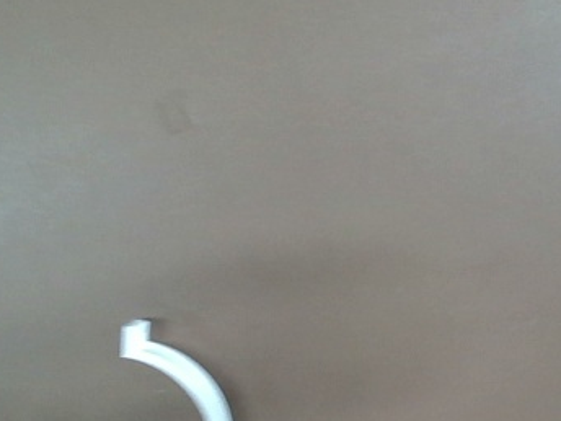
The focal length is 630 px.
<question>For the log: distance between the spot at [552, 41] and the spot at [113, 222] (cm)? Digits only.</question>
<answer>35.5</answer>
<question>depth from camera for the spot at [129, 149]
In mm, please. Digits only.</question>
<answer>507</answer>
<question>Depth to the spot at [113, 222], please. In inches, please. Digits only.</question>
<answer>20.4</answer>
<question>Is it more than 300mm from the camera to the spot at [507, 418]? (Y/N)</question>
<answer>Y</answer>
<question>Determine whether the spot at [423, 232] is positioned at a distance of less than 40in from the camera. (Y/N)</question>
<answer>Y</answer>
